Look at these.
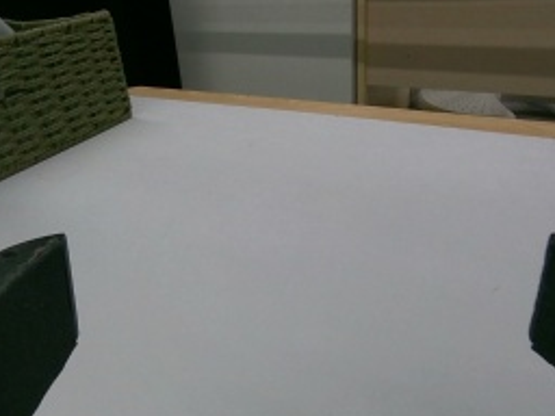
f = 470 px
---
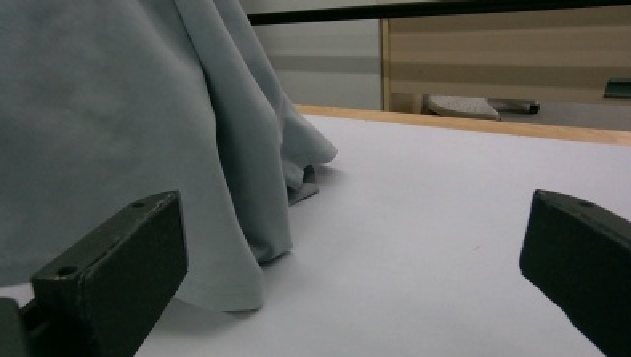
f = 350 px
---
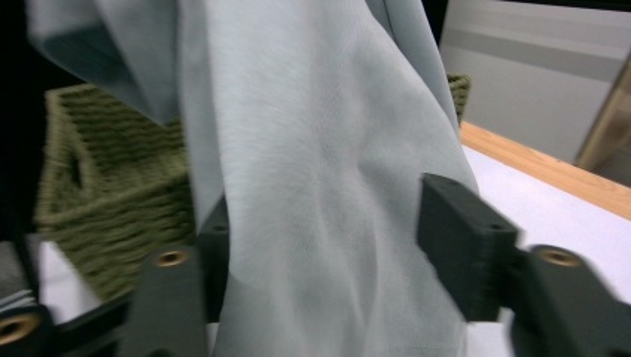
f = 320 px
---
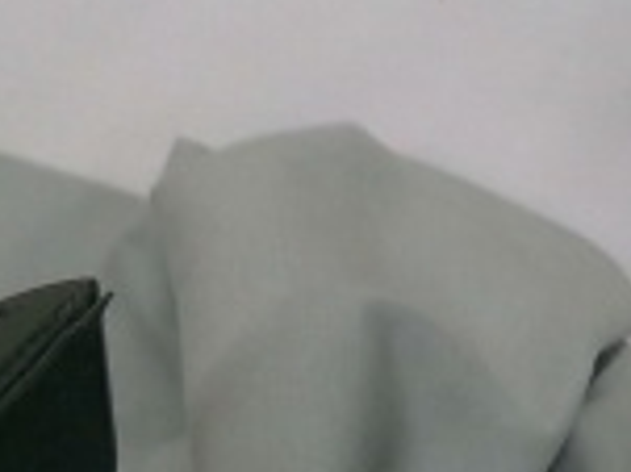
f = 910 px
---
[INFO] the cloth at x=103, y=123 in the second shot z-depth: 193 mm
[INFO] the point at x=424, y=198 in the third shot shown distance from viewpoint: 98 mm
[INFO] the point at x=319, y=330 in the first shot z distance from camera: 236 mm
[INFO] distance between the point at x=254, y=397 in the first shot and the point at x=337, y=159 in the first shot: 246 mm
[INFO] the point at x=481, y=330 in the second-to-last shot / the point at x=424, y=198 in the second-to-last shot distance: 198 mm
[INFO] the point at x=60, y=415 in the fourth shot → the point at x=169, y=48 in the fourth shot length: 234 mm
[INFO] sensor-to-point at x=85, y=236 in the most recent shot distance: 274 mm
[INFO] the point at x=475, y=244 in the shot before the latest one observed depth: 72 mm
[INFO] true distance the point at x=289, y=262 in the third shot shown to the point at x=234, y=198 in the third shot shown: 24 mm
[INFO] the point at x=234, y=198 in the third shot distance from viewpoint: 82 mm
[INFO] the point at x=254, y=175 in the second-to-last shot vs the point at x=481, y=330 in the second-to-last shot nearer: the point at x=254, y=175 in the second-to-last shot
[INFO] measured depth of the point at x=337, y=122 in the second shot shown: 515 mm
